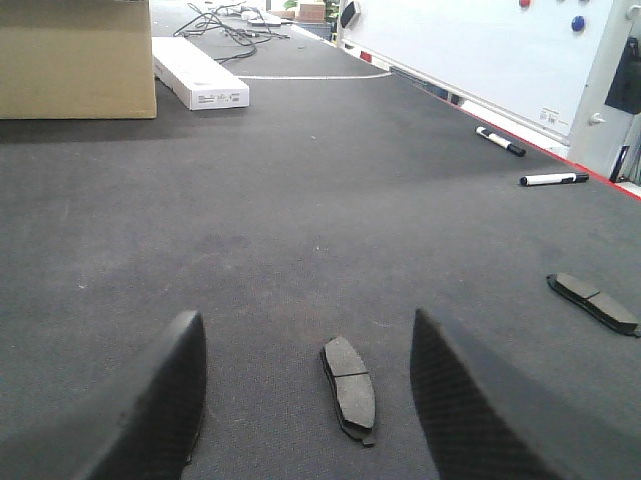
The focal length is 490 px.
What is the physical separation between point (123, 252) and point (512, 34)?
3.356 ft

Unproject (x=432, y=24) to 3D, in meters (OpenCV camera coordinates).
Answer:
(0.358, -0.567, 1.445)

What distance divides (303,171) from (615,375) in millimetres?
540

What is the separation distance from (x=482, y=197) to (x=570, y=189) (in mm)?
190

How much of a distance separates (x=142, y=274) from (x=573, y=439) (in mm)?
547

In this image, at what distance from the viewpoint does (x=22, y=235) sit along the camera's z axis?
2.023ft

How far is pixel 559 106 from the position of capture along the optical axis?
1.068 m

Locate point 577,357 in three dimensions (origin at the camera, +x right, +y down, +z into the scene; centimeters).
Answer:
(27.6, 14.2, 51.3)

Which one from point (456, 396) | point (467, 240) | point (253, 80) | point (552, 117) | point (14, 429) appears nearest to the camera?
point (456, 396)

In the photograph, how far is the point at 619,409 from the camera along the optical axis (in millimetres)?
457

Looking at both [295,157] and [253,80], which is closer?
[295,157]

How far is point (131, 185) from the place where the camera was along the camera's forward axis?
76.0cm

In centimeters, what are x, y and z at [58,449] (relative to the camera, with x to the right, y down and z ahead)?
(-3.6, 3.3, 7.1)

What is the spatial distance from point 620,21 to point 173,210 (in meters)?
0.874

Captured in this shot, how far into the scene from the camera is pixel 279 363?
1.533ft

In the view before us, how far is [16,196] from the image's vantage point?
70.1 cm

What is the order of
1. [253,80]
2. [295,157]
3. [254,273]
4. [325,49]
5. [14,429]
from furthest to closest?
1. [325,49]
2. [253,80]
3. [295,157]
4. [254,273]
5. [14,429]

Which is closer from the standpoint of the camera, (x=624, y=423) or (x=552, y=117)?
(x=624, y=423)

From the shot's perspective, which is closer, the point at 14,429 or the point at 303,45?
the point at 14,429

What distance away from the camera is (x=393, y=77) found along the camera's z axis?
5.105ft

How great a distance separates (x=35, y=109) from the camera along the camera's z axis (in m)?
0.951

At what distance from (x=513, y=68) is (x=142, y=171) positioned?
2.908ft

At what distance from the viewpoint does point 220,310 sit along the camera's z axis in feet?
1.722
